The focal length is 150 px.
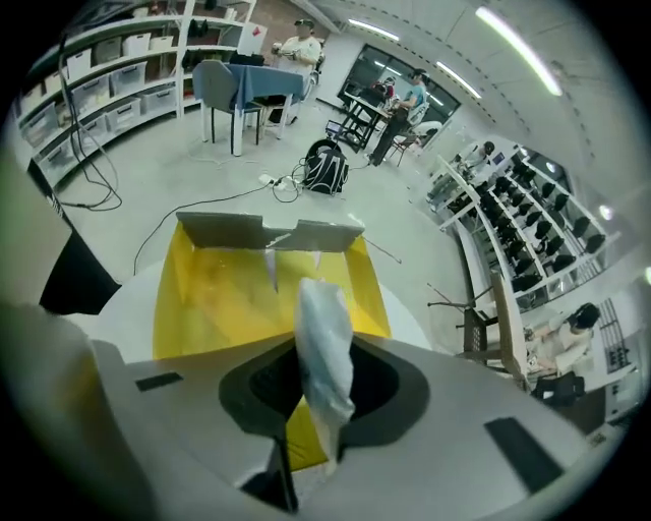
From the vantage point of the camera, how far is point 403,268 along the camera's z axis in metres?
1.259

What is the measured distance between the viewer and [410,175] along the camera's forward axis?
272.4 cm

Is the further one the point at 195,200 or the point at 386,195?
the point at 386,195

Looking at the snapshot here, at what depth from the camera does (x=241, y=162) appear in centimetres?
112.5

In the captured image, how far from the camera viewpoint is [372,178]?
1.865 m

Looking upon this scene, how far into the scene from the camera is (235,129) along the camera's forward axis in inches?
36.81

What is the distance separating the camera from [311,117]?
2.396m

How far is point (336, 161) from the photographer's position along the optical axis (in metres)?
1.044

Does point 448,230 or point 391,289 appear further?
point 448,230

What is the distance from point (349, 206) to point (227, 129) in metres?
1.720

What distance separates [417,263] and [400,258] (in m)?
0.256

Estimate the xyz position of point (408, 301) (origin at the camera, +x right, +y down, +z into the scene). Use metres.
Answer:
(0.651, 0.355, 1.105)

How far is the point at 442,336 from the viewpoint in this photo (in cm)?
109.1

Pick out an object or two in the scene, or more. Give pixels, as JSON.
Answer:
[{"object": "white wad", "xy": [320, 315]}, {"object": "open yellow box", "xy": [219, 291]}]

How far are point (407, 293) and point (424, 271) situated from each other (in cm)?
43.2

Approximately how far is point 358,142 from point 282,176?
2015 mm

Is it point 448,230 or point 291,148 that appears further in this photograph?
point 448,230

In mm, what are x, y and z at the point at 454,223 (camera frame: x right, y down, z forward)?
(2641, -695, 2588)
